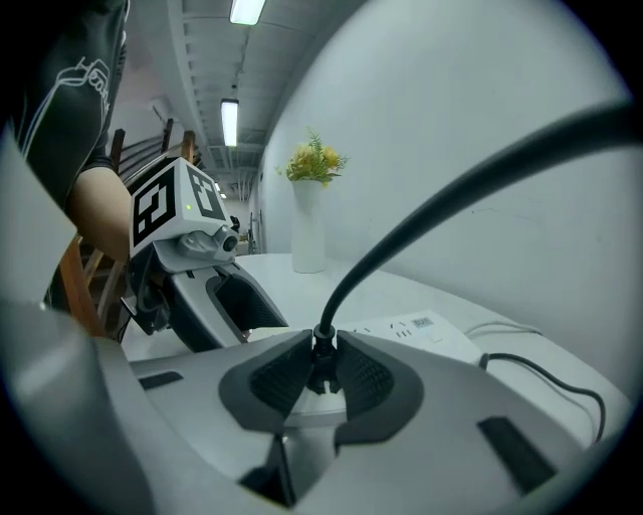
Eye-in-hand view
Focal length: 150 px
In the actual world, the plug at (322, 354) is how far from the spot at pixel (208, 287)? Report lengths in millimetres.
101
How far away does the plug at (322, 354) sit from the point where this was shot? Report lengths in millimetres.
101
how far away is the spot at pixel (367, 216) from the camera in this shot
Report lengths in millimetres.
510
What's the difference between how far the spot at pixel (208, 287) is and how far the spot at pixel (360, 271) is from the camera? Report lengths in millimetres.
31
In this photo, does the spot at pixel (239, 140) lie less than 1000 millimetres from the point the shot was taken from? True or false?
False.
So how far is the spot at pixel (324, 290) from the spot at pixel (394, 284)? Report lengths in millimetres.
170
